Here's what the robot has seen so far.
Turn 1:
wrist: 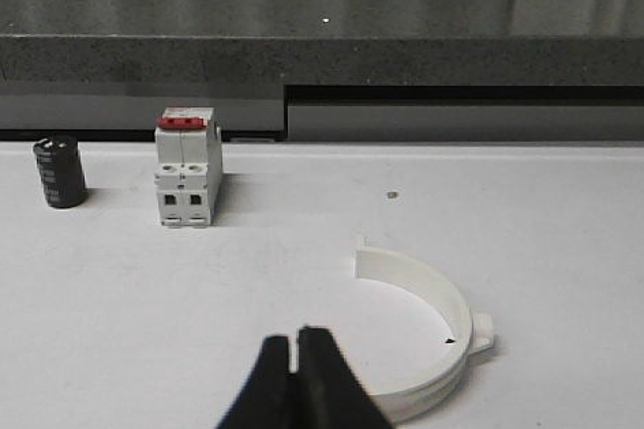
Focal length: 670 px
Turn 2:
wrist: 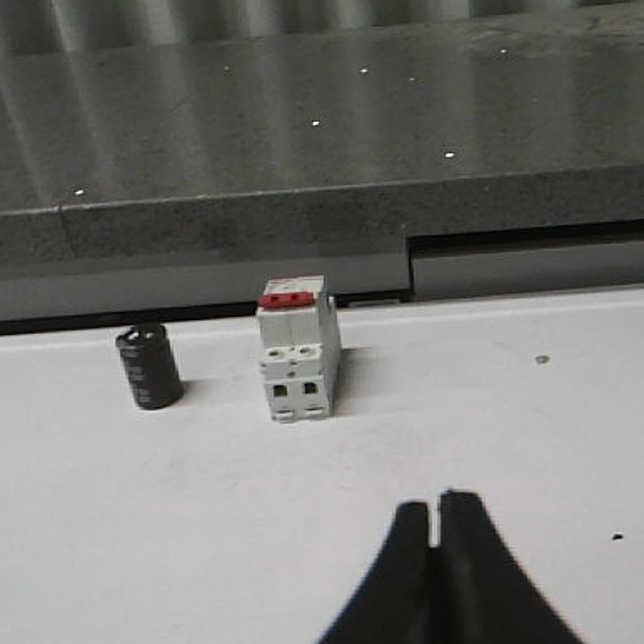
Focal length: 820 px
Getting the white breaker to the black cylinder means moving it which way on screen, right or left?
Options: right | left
left
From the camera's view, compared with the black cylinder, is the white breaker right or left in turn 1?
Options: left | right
right
